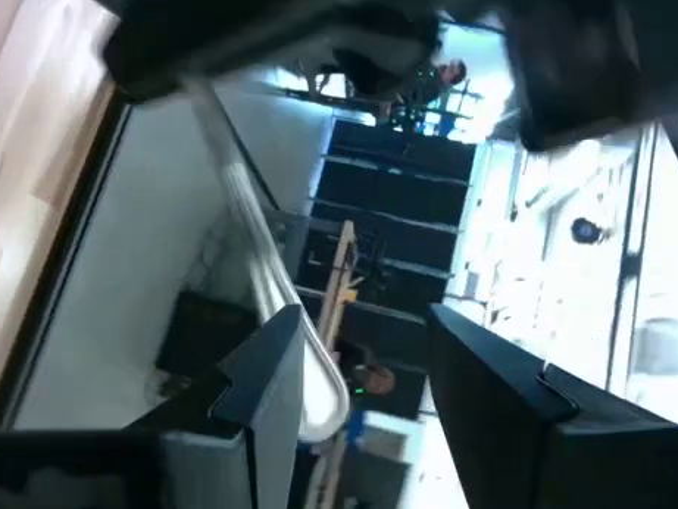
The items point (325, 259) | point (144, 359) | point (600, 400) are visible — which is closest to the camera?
point (600, 400)

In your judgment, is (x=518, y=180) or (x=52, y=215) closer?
(x=52, y=215)

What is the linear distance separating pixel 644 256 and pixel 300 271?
2.018 m

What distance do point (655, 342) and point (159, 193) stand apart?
2.622m

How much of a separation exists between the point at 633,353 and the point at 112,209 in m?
2.640

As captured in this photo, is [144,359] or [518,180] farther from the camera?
[518,180]

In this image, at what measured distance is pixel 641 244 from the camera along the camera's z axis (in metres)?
2.577

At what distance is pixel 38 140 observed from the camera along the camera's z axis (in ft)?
1.365

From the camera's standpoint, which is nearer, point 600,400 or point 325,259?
point 600,400

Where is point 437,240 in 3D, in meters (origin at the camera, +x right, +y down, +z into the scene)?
(0.889, -0.128, 4.364)

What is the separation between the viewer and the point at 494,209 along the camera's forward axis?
4340 millimetres

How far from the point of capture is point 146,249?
2325mm

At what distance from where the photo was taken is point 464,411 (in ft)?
0.280

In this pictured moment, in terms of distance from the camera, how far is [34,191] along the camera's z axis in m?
0.424

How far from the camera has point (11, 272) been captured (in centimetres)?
41.9

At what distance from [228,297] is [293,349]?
2.932 metres

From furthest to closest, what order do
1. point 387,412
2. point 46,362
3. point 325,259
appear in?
point 387,412 > point 325,259 > point 46,362

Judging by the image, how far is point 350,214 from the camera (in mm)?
4492

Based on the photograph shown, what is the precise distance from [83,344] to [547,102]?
2.214 meters

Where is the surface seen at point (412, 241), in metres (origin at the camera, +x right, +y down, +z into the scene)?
(0.666, -0.115, 4.385)

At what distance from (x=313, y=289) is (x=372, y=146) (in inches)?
73.39

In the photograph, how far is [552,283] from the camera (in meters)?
4.063

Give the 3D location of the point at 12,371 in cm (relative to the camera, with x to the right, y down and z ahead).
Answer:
(-30.3, 10.8, 43.7)
